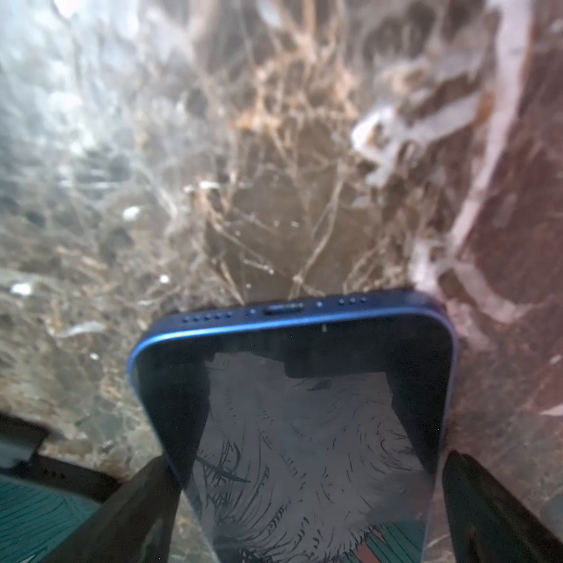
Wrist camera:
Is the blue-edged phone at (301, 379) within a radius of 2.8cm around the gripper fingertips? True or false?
false
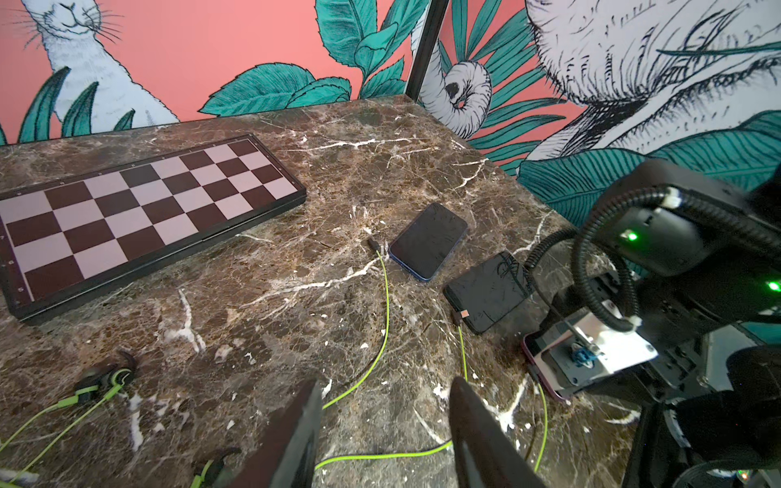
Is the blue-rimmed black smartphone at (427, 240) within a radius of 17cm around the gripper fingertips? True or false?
false
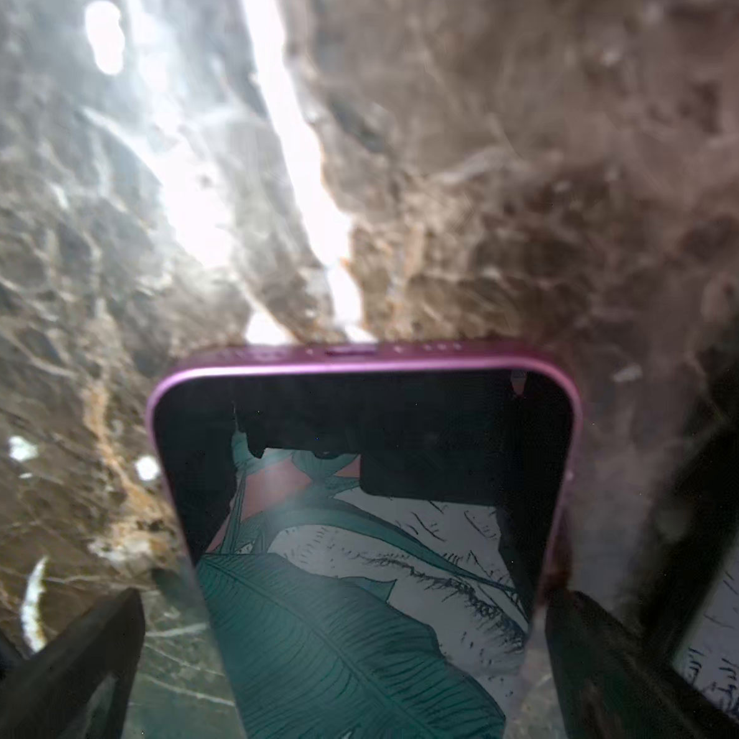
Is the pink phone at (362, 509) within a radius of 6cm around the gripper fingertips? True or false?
true
